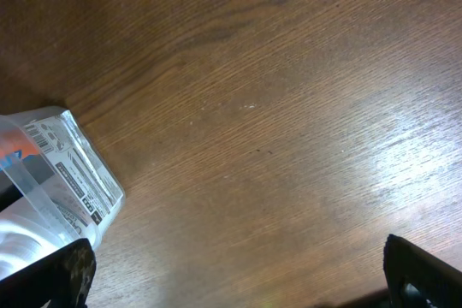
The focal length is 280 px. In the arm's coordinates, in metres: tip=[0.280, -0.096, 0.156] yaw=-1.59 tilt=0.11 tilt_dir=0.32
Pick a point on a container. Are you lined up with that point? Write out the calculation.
Container: at (66, 209)
Spot straight below the gripper: (236, 132)
Error right in the picture: about -0.115 m
Error up in the picture: about -0.034 m
Picture right, in the arm's axes = (cos(yaw), sin(yaw)) = (cos(-1.59), sin(-1.59)) = (-0.019, -1.000)
Picture up, in the arm's axes = (-sin(yaw), cos(yaw)) = (1.000, -0.019)
Move = error right * picture right + error up * picture up = -0.115 * (-0.019, -1.000) + (-0.034) * (1.000, -0.019) = (-0.032, 0.116) m
New position = tip + move = (0.280, -0.096) + (-0.032, 0.116) = (0.248, 0.020) m
Distance to move = sqrt((-0.032)^2 + 0.116^2) = 0.120 m
Lined up (within 0.02 m)? 0.120 >= 0.02, so no
